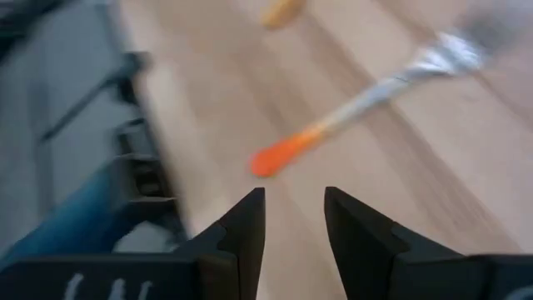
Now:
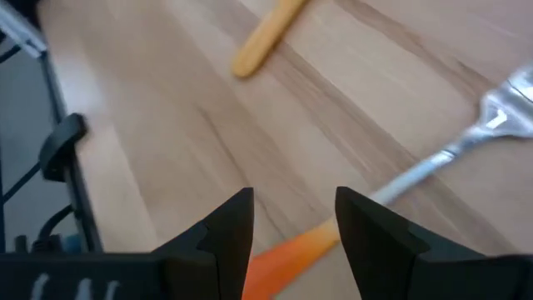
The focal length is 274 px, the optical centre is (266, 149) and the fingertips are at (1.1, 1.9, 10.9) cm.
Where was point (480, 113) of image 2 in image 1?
[416, 55]
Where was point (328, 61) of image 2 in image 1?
[333, 19]
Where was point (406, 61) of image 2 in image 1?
[381, 18]
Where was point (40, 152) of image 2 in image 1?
[106, 80]
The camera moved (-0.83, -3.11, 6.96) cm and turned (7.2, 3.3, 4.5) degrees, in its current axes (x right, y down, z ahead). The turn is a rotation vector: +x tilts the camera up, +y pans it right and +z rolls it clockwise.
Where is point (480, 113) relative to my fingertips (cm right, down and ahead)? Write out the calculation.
In image 1: (416, 55)
Lens distortion: small
Without the rotation = (416, 55) rotated by (-7.2, -3.3, -4.5) degrees = (385, 84)
Disparity in x = 385 - 480 = -95 px
Pixels from centre = 385 - 266 = 119 px
Depth = (focal length * move right - pixels from centre * move ahead) / disparity = (274 * (-0.83) - 119 * 6.96) / (-95) = (-227.42 - 828.24) / (-95) = -1055.66 / (-95) = 11.1 cm
Right of the camera ~ 8.8 cm
Down from the camera ~ -1.5 cm
From the fingertips = (right, down, depth) - fingertips = (8.8, -1.5, 11.1) - (1.1, 1.9, 10.9) = (7.7, -3.4, 0.2) cm
Would closing now pinch that exact spot? no
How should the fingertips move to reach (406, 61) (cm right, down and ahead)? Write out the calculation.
In image 1: (381, 18)
Lens distortion: small
Without the rotation = (381, 18) rotated by (-7.2, -3.3, -4.5) degrees = (349, 53)
Disparity in x = 349 - 406 = -57 px
Pixels from centre = 349 - 266 = 83 px
Depth = (focal length * move right - pixels from centre * move ahead) / disparity = (274 * (-0.83) - 83 * 6.96) / (-57) = (-227.42 - 577.68) / (-57) = -805.1 / (-57) = 14.1 cm
Right of the camera = (x - centre x) * depth / focal length = (406 - 266) * 14.1 / 274 = 7.2 cm
Down from the camera = (y - centre y) * depth / focal length = (61 - 149) * 14.1 / 274 = -4.5 cm
From the fingertips = (right, down, depth) - fingertips = (7.2, -4.5, 14.1) - (1.1, 1.9, 10.9) = (6.1, -6.4, 3.2) cm
Would closing now pinch that exact spot? no
